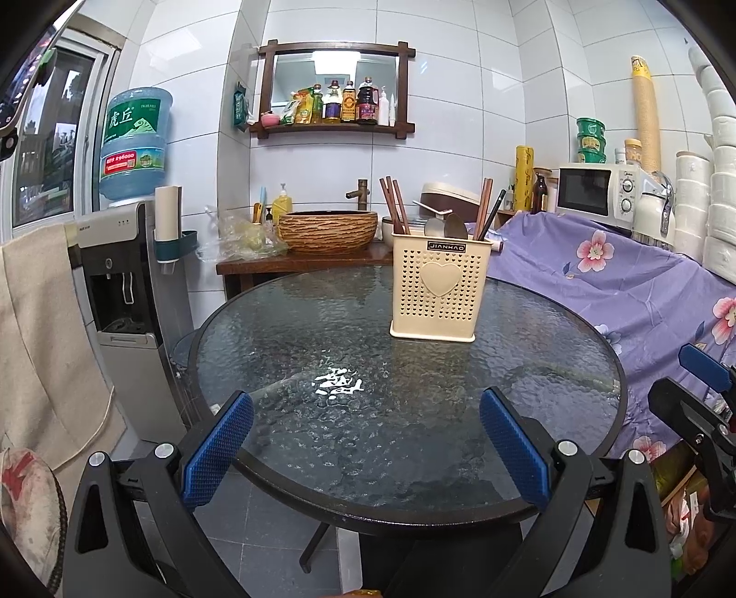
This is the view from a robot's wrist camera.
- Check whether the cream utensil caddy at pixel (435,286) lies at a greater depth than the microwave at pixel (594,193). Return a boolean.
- False
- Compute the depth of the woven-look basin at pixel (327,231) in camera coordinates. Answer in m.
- 0.920 m
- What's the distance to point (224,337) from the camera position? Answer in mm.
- 413 mm
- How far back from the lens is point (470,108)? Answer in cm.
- 114.8 cm
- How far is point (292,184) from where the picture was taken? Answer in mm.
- 1226 mm
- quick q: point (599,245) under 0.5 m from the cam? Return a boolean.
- False
